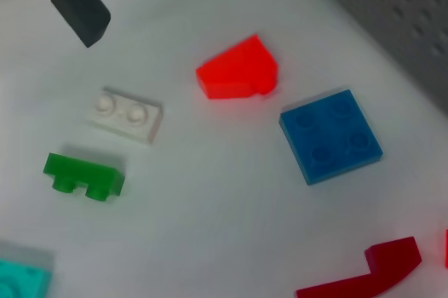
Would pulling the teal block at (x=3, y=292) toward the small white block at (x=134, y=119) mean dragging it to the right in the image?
Yes

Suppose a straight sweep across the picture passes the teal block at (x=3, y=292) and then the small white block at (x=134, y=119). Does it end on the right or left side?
Right

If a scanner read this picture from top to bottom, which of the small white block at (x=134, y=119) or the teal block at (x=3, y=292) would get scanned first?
The small white block

